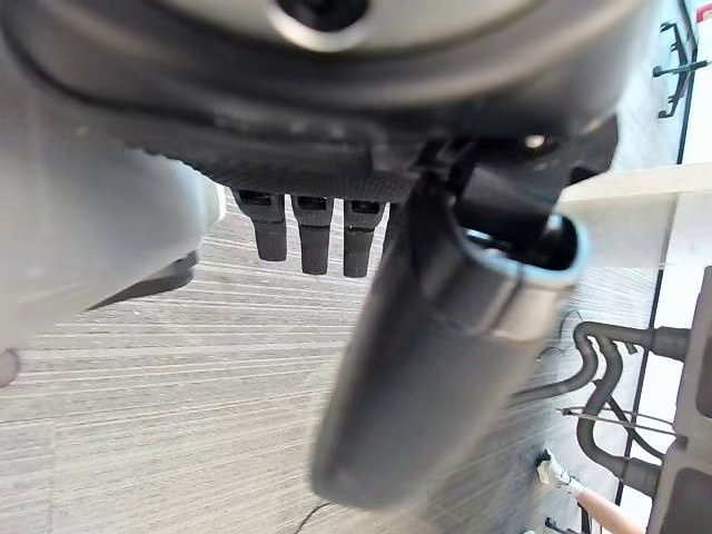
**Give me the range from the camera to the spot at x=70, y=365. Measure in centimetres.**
46.2 centimetres.

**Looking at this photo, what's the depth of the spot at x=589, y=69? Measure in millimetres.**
Roughly 43 millimetres.

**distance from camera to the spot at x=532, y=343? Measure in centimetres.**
About 5.7 centimetres from the camera.

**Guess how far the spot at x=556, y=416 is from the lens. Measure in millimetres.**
It's about 1337 millimetres away.

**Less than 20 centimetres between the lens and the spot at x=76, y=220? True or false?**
true

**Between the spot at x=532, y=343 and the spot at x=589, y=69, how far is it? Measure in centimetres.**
That's roughly 4.0 centimetres.

